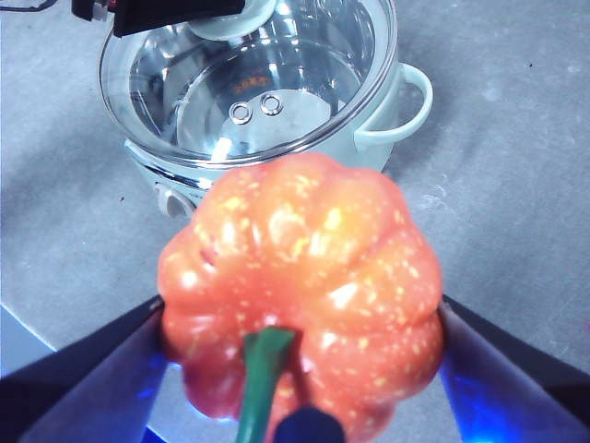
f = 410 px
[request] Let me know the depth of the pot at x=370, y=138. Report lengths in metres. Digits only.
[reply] 0.301
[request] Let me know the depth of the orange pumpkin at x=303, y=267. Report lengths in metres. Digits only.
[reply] 0.091
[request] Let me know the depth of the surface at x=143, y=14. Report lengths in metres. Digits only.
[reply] 0.288
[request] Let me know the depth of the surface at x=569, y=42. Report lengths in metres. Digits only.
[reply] 0.459
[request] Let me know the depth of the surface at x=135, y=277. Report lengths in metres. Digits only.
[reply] 0.414
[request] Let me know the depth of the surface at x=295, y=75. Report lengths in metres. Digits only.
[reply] 0.448
